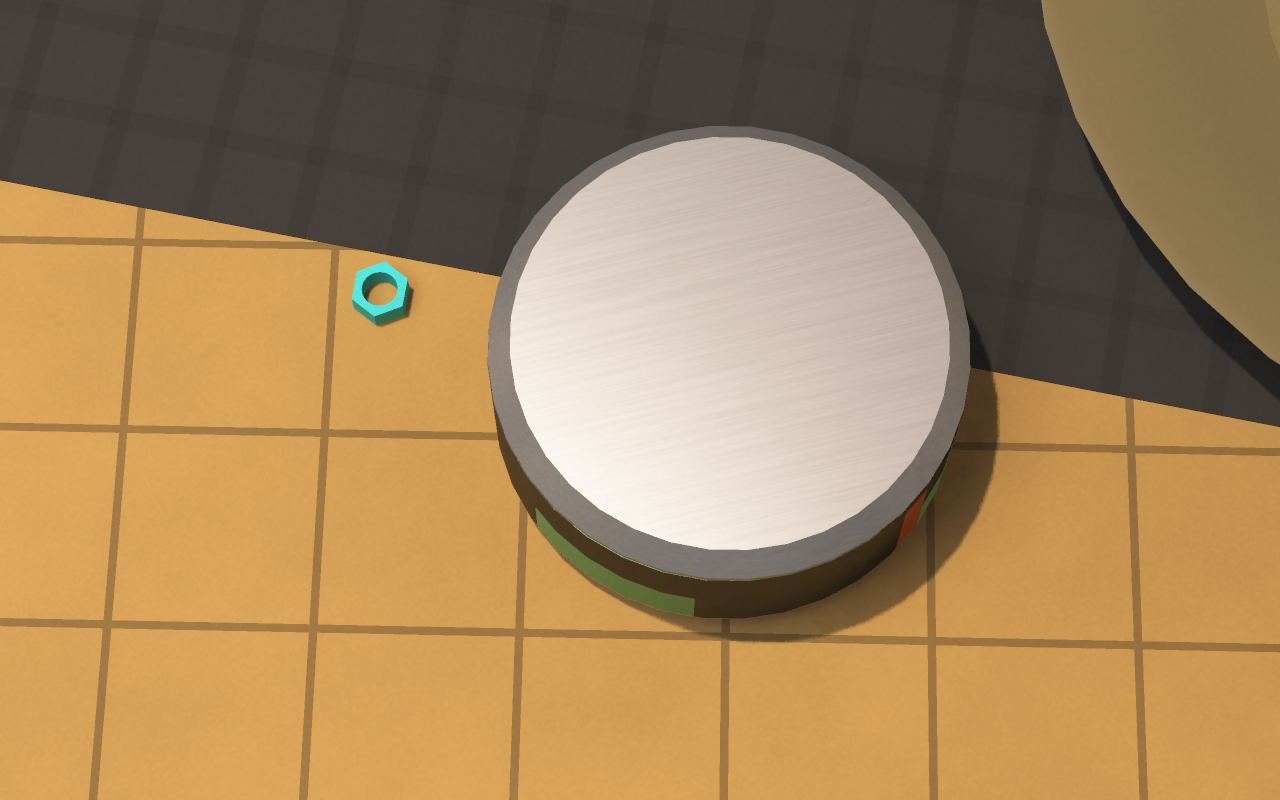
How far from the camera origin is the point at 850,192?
1.719 ft

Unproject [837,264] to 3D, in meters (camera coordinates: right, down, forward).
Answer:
(0.035, -0.024, 0.520)

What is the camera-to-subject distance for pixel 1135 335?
55.3cm

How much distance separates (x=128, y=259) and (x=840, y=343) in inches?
5.49

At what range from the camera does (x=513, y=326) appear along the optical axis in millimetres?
516

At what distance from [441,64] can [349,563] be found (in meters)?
0.101

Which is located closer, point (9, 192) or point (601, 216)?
point (601, 216)

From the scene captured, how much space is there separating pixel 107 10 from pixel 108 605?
0.393ft

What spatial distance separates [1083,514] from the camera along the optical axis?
0.541m

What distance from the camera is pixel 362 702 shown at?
1.738ft

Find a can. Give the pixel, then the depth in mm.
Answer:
[727, 371], 513 mm

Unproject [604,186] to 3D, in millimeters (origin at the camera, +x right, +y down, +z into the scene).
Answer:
(-6, -38, 524)

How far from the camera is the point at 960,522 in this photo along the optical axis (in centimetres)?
54.1

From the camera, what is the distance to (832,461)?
508 mm

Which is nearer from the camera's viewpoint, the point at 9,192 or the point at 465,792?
the point at 465,792

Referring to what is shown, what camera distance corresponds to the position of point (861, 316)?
0.516 meters

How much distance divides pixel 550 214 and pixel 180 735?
0.114 meters
